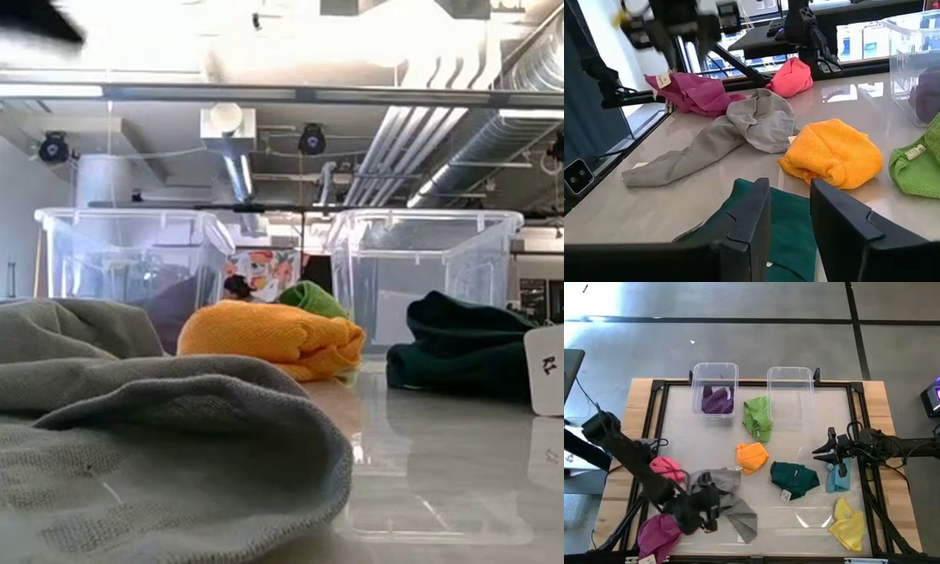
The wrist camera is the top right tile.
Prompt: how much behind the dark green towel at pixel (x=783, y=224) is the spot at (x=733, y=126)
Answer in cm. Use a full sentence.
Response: Behind the dark green towel at pixel (x=783, y=224), at a greater camera distance, sits the spot at (x=733, y=126), by 19.9 cm.

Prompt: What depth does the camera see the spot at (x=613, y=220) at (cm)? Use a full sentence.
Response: Looking through the camera, the spot at (x=613, y=220) is about 35.6 cm away.

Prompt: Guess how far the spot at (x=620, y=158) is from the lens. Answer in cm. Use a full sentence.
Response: The spot at (x=620, y=158) sits 52.6 cm from the camera.

